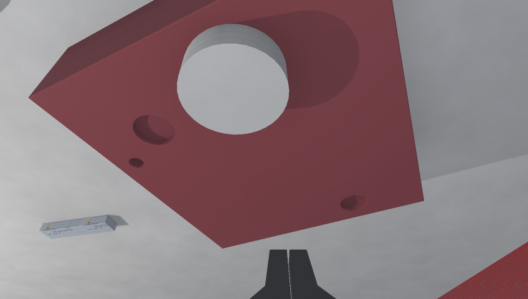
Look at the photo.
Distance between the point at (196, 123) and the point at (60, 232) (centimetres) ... 27.3
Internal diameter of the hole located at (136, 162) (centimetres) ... 0.9
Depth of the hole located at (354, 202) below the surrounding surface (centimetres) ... 0.6
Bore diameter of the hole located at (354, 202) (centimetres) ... 2.1
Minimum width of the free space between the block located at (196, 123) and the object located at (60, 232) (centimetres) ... 12.5
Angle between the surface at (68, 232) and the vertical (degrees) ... 90
